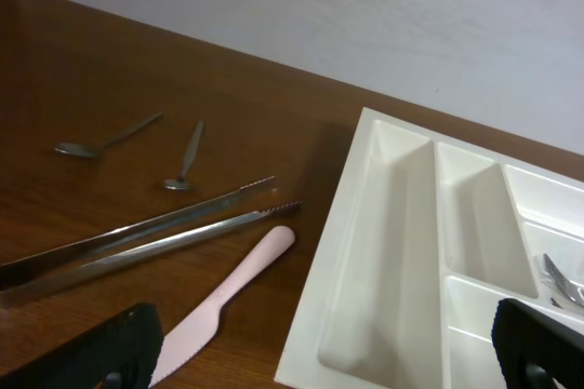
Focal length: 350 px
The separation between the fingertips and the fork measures 35.5 centimetres.
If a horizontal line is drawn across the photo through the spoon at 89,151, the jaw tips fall below it.
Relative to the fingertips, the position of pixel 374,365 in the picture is lower.
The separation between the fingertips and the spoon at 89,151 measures 33.0 centimetres.
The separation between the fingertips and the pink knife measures 16.4 centimetres.
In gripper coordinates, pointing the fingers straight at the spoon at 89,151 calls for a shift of 22.5 centimetres left and 3.4 centimetres down.
